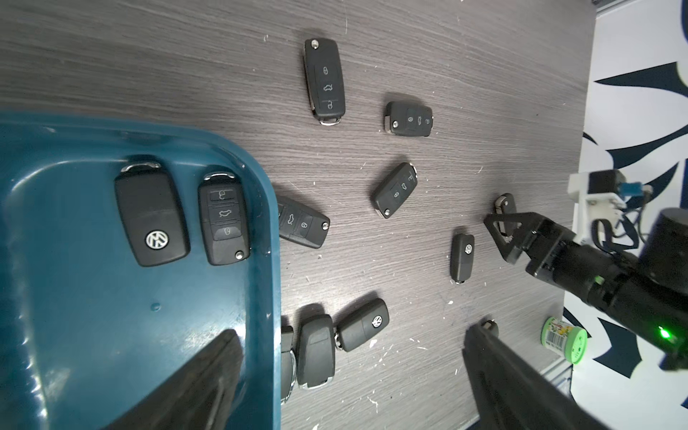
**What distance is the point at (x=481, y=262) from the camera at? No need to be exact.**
39 cm

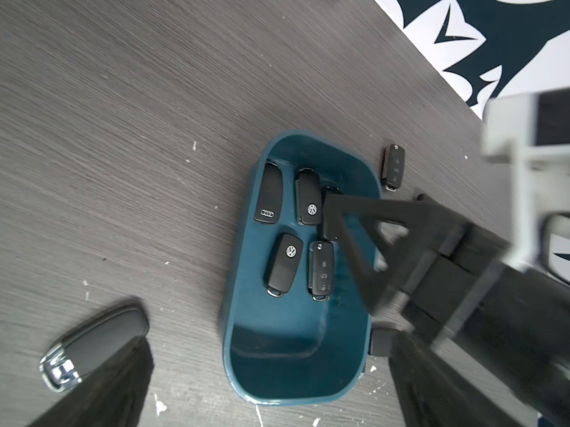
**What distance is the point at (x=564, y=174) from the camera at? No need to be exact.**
15 cm

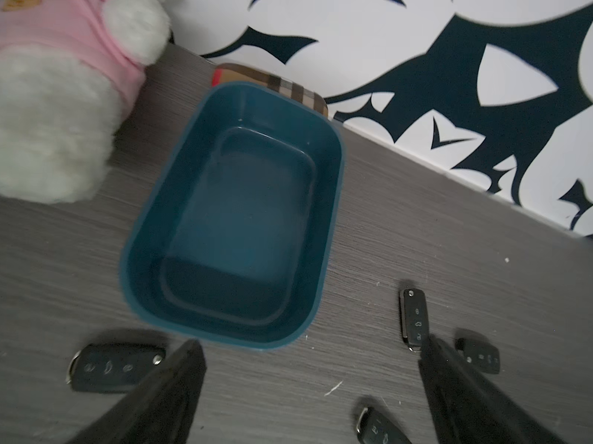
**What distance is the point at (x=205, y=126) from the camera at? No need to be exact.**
28 cm

